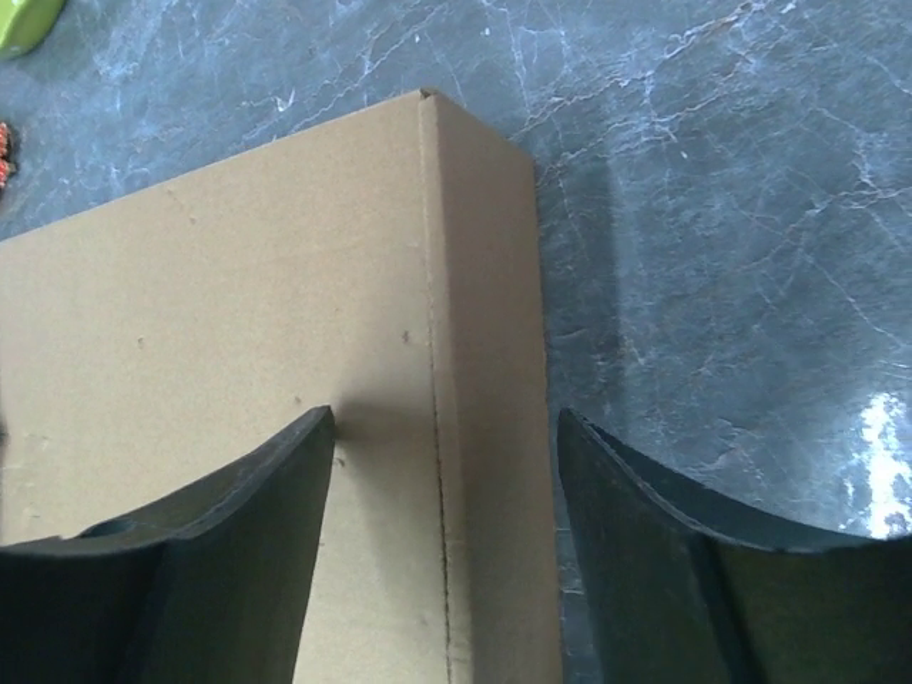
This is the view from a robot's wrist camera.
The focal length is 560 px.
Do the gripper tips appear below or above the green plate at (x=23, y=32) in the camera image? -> below
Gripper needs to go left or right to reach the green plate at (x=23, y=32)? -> left
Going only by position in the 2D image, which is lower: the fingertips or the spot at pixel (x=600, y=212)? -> the fingertips
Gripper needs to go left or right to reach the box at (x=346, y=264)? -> left
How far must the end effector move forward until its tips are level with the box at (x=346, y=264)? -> 31 millimeters
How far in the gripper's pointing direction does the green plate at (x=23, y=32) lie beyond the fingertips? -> 304 millimeters
